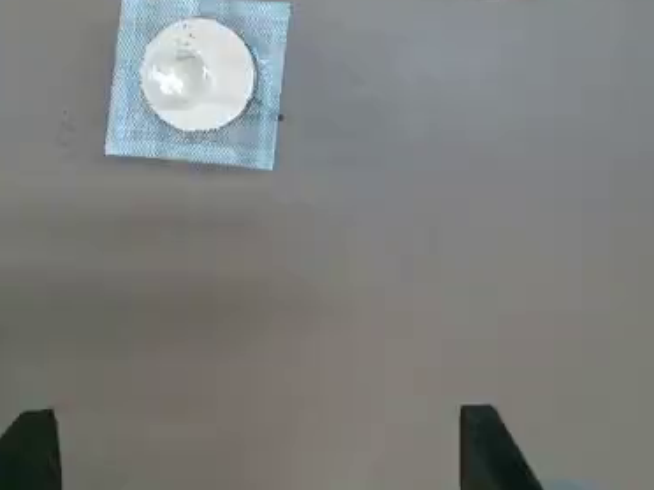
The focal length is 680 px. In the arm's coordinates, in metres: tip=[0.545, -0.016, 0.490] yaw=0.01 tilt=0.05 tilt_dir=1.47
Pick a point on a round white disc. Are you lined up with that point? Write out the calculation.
Round white disc: pixel (199, 74)
Spot straight below the gripper: (293, 195)
Error right in the image ≈ -0.066 m
Error up in the image ≈ 0.104 m
Image right, in the arm's axes = (cos(yaw), sin(yaw)) = (cos(0.01), sin(0.01)) = (1.000, 0.010)
Image up, in the arm's axes = (-sin(yaw), cos(yaw)) = (-0.010, 1.000)
Move = error right * image right + error up * image up = -0.066 * (1.000, 0.010) + 0.104 * (-0.010, 1.000) = (-0.067, 0.103) m
Goal = tip + move = (0.545, -0.016) + (-0.067, 0.103) = (0.478, 0.087) m
Length of the move = sqrt((-0.067)^2 + 0.103^2) = 0.123 m
Lined up (within 0.02 m)? 0.123 >= 0.02, so no
